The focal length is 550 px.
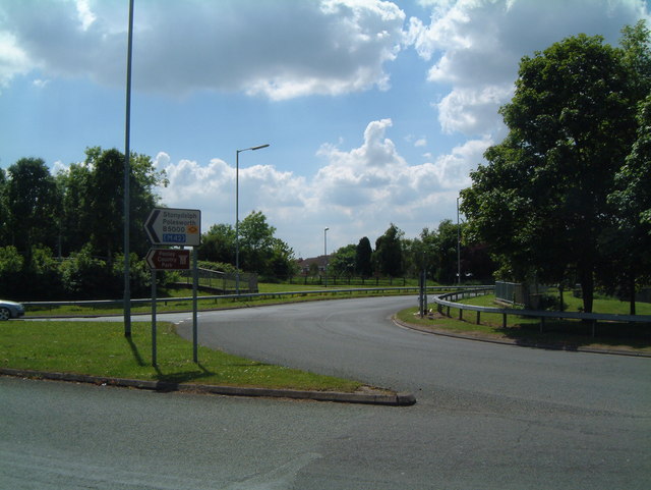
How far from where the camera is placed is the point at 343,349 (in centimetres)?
1452

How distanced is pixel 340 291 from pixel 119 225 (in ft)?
66.4

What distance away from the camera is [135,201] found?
171ft

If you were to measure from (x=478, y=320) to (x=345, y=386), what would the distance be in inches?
550

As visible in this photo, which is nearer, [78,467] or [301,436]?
[78,467]

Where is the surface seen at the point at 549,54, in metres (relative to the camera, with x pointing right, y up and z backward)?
(8.13, 6.90, -19.86)

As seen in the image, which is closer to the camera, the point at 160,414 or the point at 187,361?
the point at 160,414

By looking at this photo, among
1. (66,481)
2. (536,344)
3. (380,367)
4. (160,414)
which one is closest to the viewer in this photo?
(66,481)

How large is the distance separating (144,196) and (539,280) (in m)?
42.3

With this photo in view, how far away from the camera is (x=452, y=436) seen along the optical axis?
6426 mm

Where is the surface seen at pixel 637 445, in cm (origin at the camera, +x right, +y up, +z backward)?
(344, -221, -605)

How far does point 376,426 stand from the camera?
22.6 feet

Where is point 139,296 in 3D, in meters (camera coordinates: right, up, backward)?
(-14.32, -4.00, -42.25)

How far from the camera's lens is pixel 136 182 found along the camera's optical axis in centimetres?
5369

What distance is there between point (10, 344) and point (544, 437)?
1276 centimetres

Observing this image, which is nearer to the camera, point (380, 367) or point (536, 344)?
point (380, 367)

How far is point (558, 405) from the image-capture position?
315 inches

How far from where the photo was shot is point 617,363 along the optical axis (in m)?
12.7

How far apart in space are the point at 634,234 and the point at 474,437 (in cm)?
1268

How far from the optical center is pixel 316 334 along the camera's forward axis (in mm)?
18438

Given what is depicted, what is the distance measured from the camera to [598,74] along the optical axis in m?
18.8

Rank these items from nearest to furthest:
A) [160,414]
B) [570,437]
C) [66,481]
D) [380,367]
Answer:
1. [66,481]
2. [570,437]
3. [160,414]
4. [380,367]

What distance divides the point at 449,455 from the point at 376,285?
210 ft
